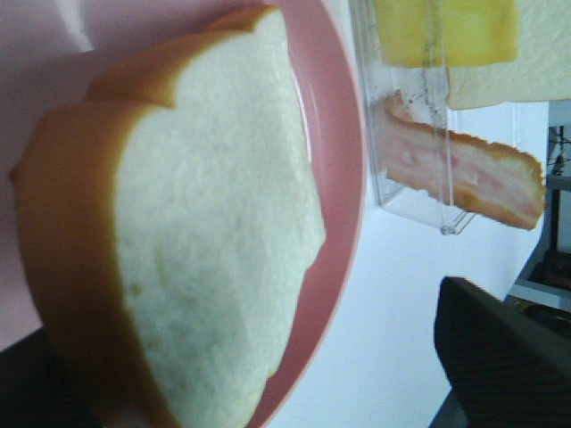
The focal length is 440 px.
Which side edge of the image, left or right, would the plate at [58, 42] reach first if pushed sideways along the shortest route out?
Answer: Left
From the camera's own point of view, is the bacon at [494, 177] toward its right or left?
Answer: Right
